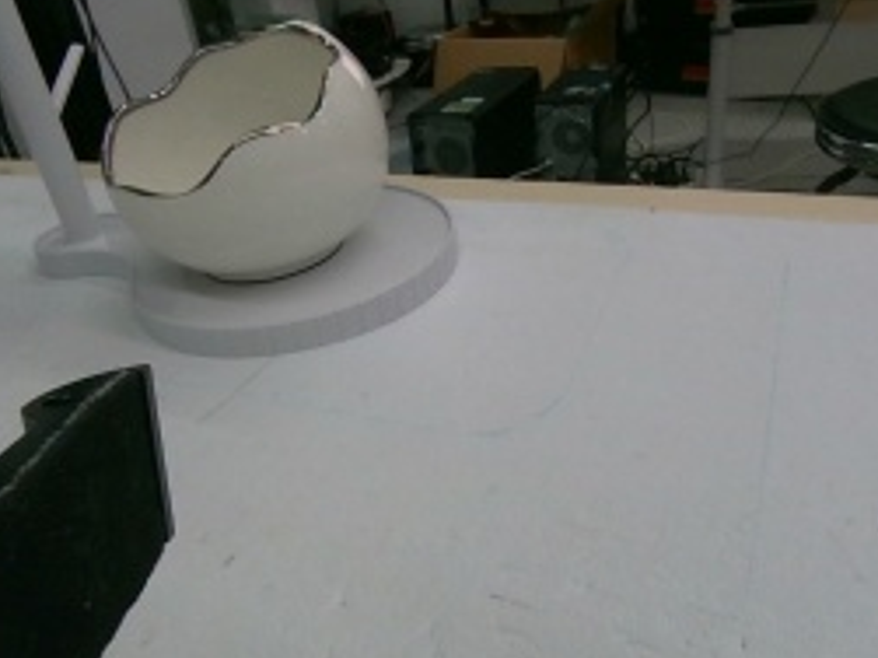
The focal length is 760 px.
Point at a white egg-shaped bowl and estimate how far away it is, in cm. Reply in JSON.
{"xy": [246, 152], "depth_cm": 30.4}
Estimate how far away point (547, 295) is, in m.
0.35
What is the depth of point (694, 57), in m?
2.62
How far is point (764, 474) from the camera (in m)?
0.24
